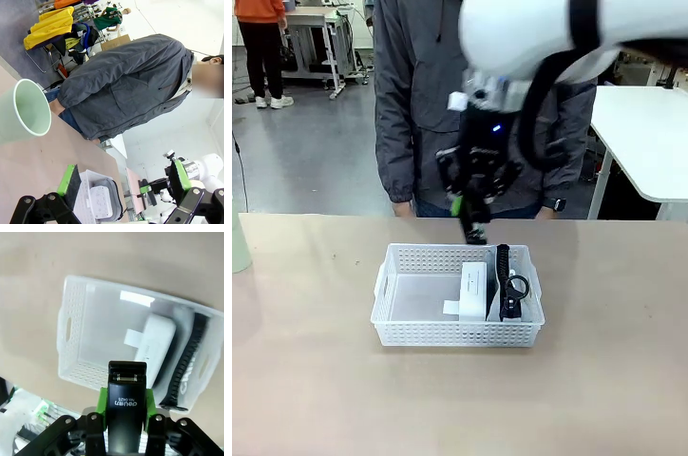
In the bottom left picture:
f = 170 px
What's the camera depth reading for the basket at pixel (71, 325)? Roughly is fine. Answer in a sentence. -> Its depth is about 14 inches.
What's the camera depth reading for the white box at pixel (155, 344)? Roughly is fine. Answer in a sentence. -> Its depth is about 11 inches.
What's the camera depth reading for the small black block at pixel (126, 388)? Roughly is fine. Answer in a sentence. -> Its depth is about 5 inches.
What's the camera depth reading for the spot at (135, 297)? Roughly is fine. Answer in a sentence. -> Its depth is about 13 inches.
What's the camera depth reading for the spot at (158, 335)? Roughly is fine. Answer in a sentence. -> Its depth is about 11 inches.
